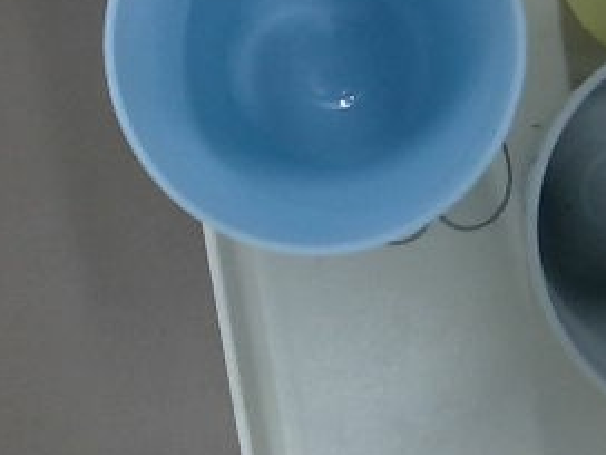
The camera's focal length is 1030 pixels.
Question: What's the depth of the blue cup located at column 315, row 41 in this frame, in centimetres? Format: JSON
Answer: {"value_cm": 26}

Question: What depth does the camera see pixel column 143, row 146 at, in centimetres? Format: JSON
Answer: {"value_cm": 19}

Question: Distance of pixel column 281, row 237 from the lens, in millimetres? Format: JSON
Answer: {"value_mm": 186}

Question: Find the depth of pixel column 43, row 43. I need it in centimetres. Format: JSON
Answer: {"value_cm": 27}

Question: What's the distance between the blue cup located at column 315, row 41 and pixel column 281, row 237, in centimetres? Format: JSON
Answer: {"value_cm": 9}

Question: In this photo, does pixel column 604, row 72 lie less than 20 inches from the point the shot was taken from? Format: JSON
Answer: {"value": true}

